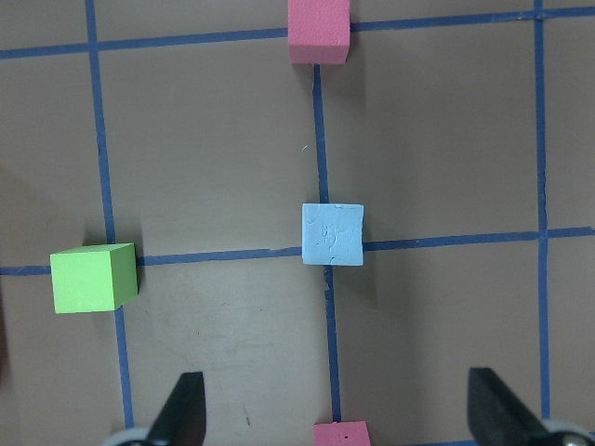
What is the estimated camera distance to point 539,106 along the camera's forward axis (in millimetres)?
467

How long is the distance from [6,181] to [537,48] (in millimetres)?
599

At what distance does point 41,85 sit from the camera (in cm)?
46.8

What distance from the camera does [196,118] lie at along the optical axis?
470mm

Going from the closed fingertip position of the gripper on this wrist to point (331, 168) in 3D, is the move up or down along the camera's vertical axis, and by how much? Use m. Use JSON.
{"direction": "up", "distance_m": 0.119}

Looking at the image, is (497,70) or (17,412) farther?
(17,412)

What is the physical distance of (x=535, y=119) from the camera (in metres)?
0.468

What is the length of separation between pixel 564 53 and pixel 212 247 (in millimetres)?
437

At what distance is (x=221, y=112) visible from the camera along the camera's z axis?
47.0 cm

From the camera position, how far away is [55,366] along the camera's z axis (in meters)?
0.493

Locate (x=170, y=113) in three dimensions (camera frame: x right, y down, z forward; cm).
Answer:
(-14.1, -12.1, 47.0)

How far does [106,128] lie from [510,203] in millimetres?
451

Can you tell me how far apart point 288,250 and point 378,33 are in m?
0.253

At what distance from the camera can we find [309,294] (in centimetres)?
48.4

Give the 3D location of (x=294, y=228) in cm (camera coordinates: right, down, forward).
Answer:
(-0.6, 0.4, 47.9)

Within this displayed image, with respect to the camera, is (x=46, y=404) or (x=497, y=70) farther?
(x=46, y=404)

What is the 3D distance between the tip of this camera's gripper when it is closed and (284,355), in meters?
0.343

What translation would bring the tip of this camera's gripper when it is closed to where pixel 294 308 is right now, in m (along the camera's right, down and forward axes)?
(-0.019, 0.036, 0.325)

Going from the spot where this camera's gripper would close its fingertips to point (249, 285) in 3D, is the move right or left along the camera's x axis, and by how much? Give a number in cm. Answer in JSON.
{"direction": "left", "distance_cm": 6.9}

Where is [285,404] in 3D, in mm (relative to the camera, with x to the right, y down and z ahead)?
(-16, 206, 494)

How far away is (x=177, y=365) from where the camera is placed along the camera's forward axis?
1.613 ft

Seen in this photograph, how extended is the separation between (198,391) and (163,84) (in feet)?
1.335

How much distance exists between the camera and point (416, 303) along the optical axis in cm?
48.4

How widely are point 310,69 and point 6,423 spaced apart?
1.751 feet
